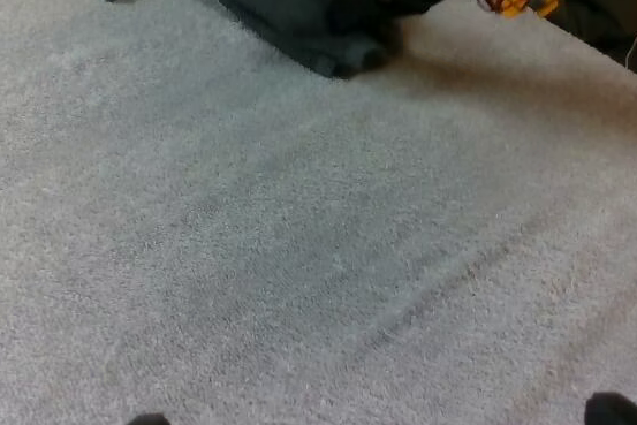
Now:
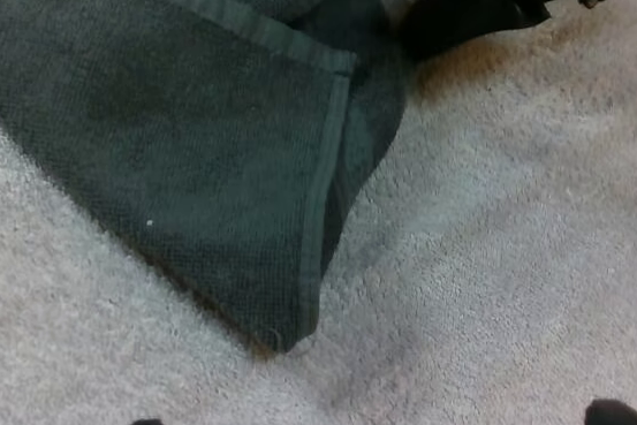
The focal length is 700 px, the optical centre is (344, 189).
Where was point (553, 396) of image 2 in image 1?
out of view
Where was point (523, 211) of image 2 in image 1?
[533, 415]
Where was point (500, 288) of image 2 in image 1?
out of view
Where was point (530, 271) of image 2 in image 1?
out of view
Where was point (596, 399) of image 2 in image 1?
out of view
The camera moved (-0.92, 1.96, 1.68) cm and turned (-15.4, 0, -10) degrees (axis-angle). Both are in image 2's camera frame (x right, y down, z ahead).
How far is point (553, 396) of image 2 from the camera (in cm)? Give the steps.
Same point in image 1: out of view, so can't triangulate
Depth ≈ 32.2 cm
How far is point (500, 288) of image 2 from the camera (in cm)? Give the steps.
Same point in image 1: out of view, so can't triangulate
Depth ≈ 33.8 cm
